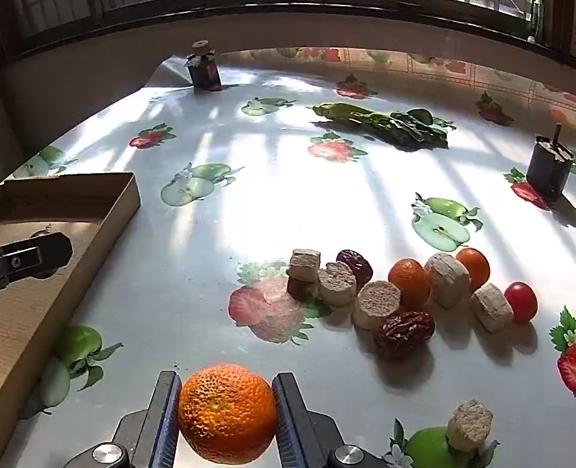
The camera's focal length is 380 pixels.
From where the picture was taken, the single beige chunk near (468, 424) is about 18.2 cm away.
Checking the orange mandarin near (225, 412) against the point at (235, 271), the one with less depth is the orange mandarin near (225, 412).
Out of the point at (60, 206) and the point at (289, 43), closest to the camera is the point at (60, 206).
The range from the camera to the point at (310, 92) is 65.7 cm.
The distance from the camera to the point at (351, 366) minus the distance to the point at (236, 413) comes out to 14.0 cm.
Measured from the camera, the point at (278, 276) is 29.7 cm away.
A straight line from the point at (289, 43) to the single beige chunk near (468, 424) would be 135.6 cm long.
The Euclidean distance from the point at (236, 413) to the orange mandarin near (225, 412) measures 0.3 cm.
